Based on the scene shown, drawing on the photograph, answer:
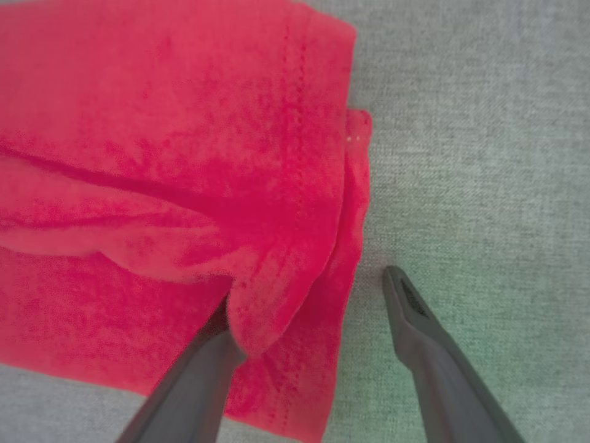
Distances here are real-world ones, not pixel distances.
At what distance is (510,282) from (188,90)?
0.119m

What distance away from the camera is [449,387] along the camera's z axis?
0.200 ft

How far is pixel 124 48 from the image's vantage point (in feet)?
0.332

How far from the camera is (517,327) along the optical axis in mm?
93

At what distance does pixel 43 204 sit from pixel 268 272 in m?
0.080

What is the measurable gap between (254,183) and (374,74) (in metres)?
0.052

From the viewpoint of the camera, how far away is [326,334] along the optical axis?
0.098 m

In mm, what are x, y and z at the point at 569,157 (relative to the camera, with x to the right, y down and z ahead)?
(86, -20, 87)

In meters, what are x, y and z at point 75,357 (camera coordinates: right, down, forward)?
(-0.079, 0.049, 0.114)

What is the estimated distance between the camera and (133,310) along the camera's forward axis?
108 mm

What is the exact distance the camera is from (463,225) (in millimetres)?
93

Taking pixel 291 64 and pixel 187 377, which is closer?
pixel 187 377

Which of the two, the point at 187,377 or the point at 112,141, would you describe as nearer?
the point at 187,377

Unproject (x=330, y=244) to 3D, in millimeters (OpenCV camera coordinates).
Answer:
(11, 7, 92)

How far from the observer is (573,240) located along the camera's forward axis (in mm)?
88

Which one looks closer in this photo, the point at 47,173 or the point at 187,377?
the point at 187,377

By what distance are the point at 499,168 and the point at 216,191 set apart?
90mm

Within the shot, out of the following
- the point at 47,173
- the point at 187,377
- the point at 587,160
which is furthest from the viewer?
the point at 47,173

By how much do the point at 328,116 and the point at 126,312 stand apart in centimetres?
9.4

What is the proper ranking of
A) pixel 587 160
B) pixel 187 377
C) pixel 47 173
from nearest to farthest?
pixel 187 377 → pixel 587 160 → pixel 47 173

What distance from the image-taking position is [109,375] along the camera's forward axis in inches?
4.41

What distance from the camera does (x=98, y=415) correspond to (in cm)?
11.9

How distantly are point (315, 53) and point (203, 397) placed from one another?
0.300ft
